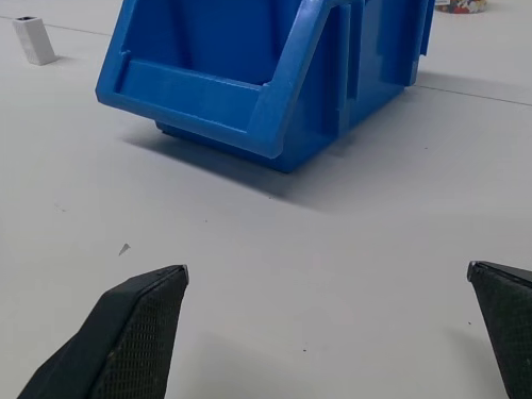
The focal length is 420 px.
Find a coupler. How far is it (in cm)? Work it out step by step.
Position in the image: (34, 38)
Endpoints: (22, 45), (47, 35)
Size in pixels = √((47 − 22)² + (45 − 35)²) = 27 px
Actual size ≈ 2.3 cm
Distance = focal length × actual size ÷ size in pixels = 420 × 2.3 ÷ 27 = 35.8 cm
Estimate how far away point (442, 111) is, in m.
0.26
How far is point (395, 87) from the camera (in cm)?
26.9
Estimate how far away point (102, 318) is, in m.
0.07
